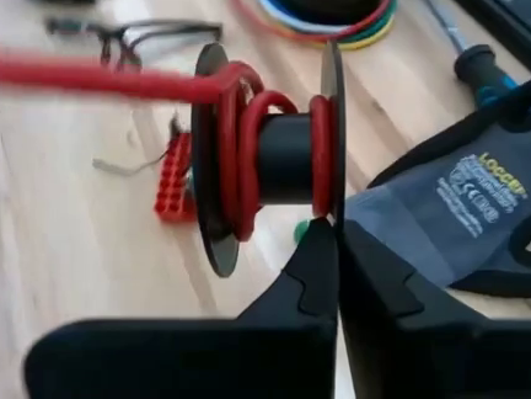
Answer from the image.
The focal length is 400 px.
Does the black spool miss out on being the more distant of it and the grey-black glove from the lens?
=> yes
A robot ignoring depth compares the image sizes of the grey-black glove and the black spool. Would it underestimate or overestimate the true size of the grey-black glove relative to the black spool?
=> underestimate
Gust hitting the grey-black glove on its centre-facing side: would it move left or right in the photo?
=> right
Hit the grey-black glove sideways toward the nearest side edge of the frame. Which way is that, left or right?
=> right
